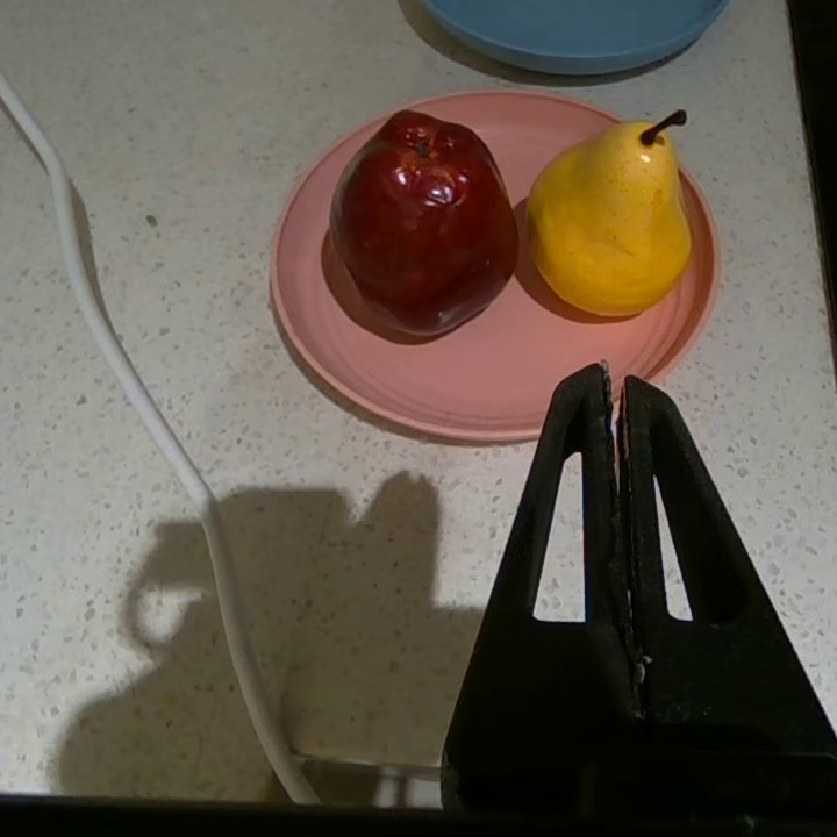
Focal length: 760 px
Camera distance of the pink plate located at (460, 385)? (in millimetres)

323 millimeters

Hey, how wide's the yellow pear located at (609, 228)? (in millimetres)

63 millimeters

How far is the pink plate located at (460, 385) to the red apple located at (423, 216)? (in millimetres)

77 millimeters

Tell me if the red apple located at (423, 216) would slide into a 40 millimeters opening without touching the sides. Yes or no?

no

